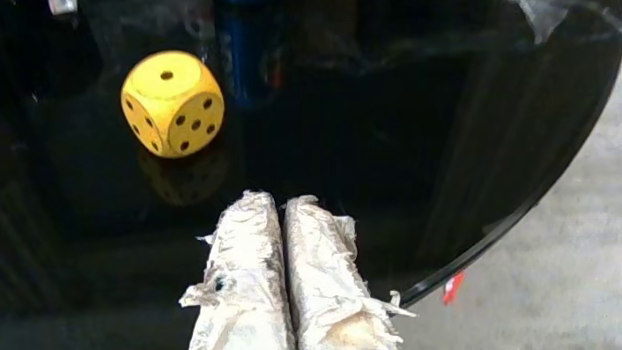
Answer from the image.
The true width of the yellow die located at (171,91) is 0.062 metres.
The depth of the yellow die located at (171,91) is 0.342 metres.
